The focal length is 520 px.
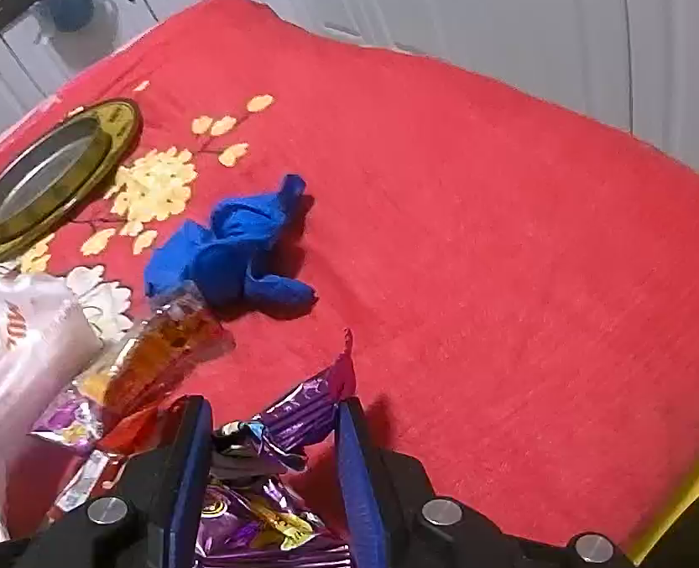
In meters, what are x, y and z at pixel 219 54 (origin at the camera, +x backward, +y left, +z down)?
(-0.395, 0.105, -0.195)

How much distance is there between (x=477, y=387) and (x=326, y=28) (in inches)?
61.25

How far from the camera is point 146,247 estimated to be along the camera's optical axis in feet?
0.86

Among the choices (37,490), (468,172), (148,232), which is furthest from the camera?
(148,232)

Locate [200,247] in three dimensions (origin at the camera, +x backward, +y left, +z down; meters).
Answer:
(-0.190, 0.056, -0.014)

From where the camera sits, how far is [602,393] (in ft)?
0.46

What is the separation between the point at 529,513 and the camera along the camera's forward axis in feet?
0.42

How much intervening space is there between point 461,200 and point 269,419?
129mm

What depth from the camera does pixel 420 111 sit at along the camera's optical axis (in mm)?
254

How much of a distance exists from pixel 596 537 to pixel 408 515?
0.109ft

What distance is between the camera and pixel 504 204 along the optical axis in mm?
199

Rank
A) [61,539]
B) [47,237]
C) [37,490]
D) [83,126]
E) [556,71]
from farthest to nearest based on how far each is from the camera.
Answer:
[556,71] → [83,126] → [47,237] → [37,490] → [61,539]

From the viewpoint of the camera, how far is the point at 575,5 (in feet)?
2.08

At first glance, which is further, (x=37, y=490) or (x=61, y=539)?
(x=37, y=490)

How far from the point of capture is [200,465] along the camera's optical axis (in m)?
0.10

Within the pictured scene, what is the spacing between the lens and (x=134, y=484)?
0.08 m

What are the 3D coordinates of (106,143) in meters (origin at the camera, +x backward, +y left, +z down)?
(-0.353, 0.184, -0.110)

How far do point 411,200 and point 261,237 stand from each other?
0.07 meters

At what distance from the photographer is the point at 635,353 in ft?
0.47

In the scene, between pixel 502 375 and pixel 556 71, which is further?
pixel 556 71

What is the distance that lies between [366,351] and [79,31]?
1509mm

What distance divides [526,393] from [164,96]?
0.35 m

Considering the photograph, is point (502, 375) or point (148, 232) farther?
point (148, 232)
